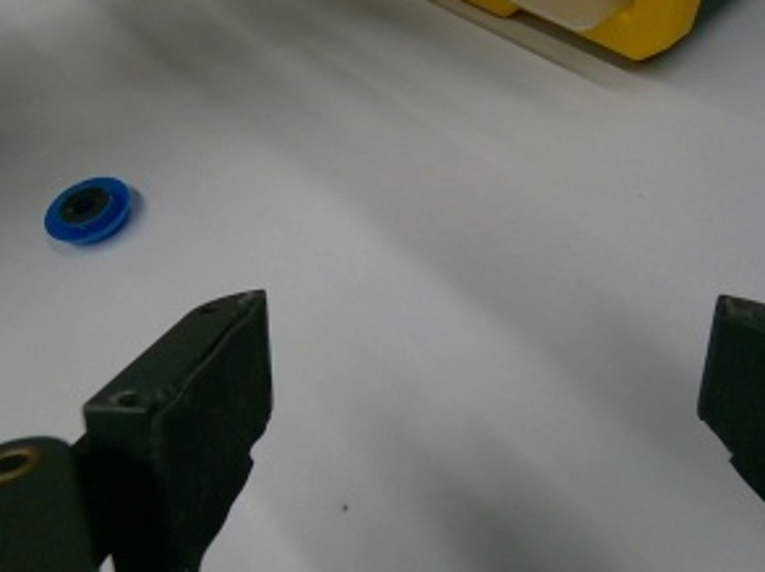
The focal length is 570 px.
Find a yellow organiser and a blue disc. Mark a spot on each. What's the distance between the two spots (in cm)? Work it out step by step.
Yellow organiser: pixel (633, 6), depth ~ 20.5 cm
Blue disc: pixel (90, 207), depth ~ 19.8 cm
Difference in the image plane ~ 20.7 cm
Depth difference = 20.5 - 19.8 = 0.7 cm
Total distance = sqrt(difference in the image plane**2 + depth difference**2) = sqrt(20.7**2 + 0.7**2) = 20.7 cm
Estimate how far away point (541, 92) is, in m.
0.221
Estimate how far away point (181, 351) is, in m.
0.076
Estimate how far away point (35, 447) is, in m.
0.064
